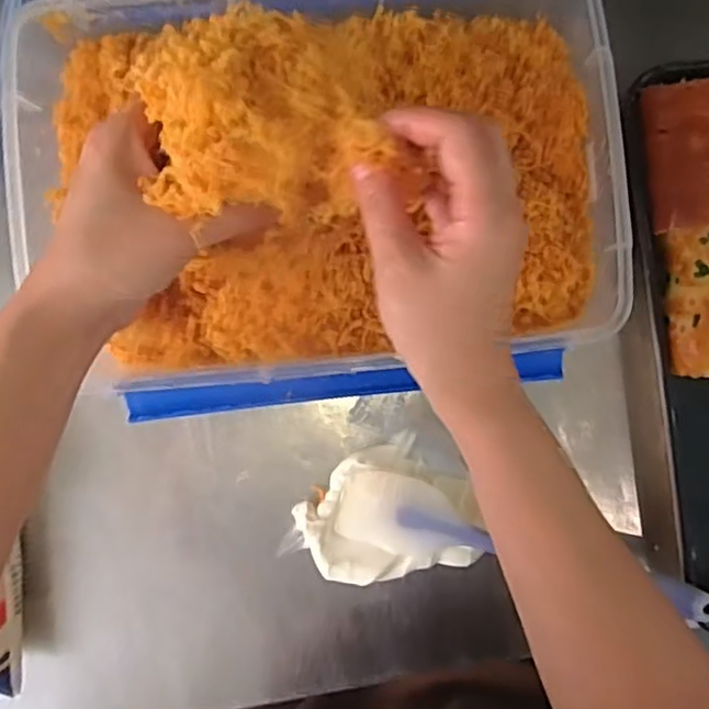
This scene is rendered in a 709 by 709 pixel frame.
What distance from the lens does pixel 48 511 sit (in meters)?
0.56

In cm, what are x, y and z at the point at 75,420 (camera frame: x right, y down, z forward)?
(-19.8, 4.6, 54.3)

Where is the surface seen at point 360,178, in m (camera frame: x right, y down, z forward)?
(0.005, -0.080, 0.308)

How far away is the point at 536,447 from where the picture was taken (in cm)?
30.8

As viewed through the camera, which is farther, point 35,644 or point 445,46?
point 35,644

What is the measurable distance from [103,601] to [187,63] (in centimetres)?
41.1

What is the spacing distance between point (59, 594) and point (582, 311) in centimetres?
43.7

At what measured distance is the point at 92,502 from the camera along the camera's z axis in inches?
21.77

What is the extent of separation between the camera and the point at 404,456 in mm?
522

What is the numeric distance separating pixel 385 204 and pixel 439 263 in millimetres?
36

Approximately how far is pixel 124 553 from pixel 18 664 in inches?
3.67

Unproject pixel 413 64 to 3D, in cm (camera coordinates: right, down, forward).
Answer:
(4.0, -18.5, 42.6)

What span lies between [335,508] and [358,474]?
3.0 centimetres

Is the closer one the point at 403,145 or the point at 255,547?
the point at 403,145

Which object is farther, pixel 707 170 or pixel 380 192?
pixel 707 170

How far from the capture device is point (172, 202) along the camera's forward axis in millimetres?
323

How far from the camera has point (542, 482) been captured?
0.31m

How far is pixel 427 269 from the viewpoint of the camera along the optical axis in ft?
0.96

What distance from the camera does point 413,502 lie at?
505 millimetres

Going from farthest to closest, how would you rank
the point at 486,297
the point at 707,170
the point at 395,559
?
the point at 395,559
the point at 707,170
the point at 486,297

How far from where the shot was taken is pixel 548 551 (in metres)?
0.31

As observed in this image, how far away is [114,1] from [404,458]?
1.166 ft

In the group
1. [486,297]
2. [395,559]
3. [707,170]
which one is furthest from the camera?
[395,559]
